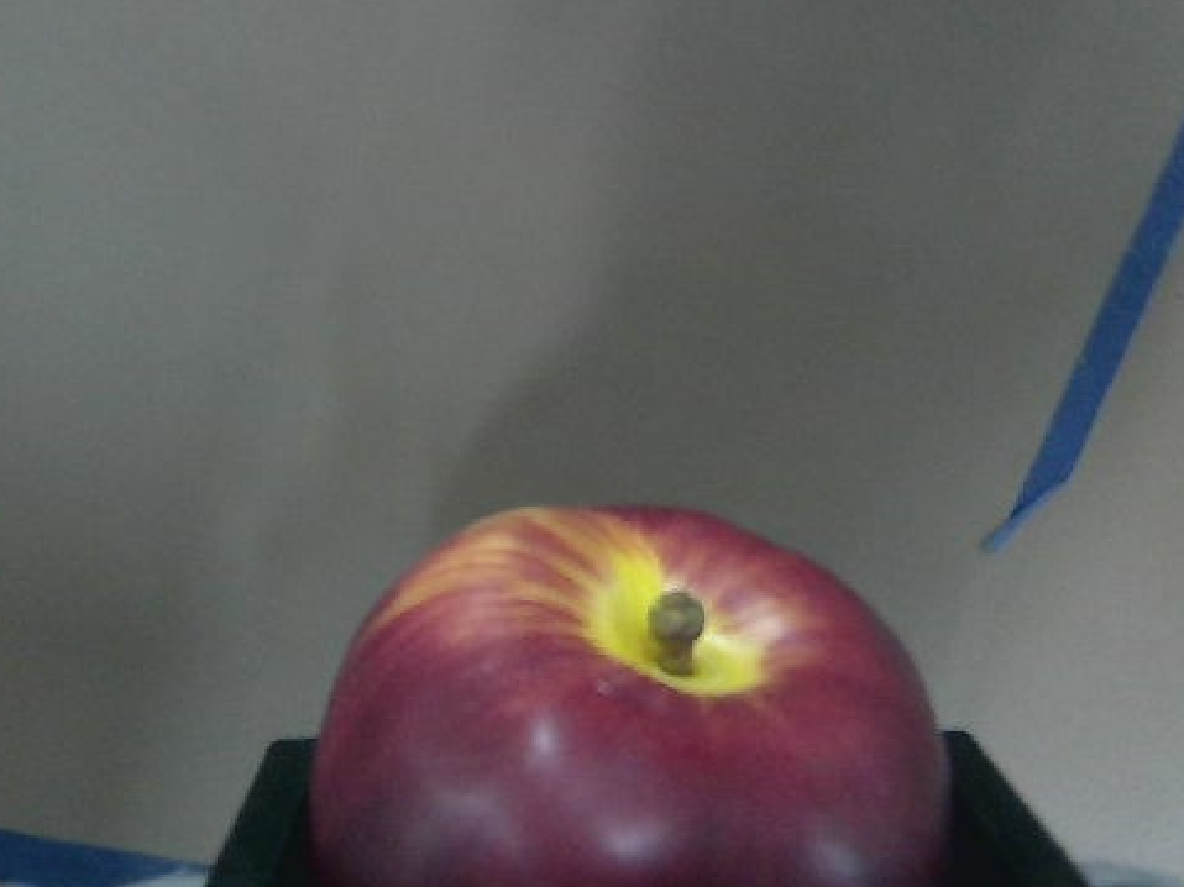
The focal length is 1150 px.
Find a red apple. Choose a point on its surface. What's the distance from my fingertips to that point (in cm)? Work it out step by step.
Where the fingertips would meet: at (614, 778), depth ≈ 16.0 cm
Red apple: at (621, 732), depth ≈ 11.9 cm
Ahead = object depth − fingertip depth = 11.9 − 16.0 = -4.1 cm
Right of the fingertips ≈ -0.2 cm
Down from the fingertips ≈ -1.9 cm
Total distance = √(ahead² + right² + down²) = √((-4.1)² + (-0.2)² + (-1.9)²) = 4.5 cm
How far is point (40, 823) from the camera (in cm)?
19.6
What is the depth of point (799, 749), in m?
0.122
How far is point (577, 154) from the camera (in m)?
0.196
